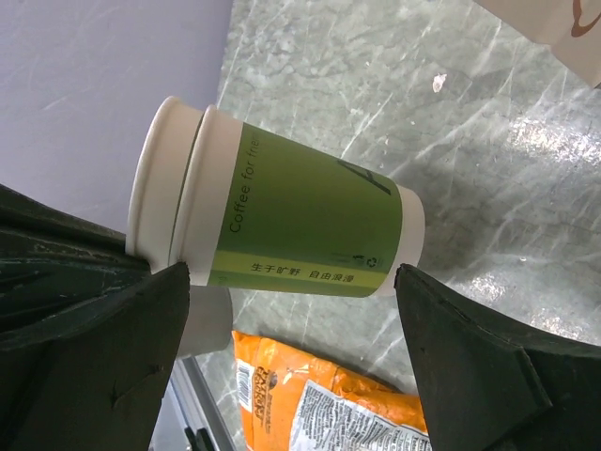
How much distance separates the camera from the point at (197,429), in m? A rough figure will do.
0.51

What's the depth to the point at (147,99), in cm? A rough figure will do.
46

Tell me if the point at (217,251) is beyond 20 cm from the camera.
No

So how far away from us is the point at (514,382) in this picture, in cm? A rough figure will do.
6

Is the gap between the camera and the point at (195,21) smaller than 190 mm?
No

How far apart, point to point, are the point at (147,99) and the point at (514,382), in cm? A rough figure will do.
50

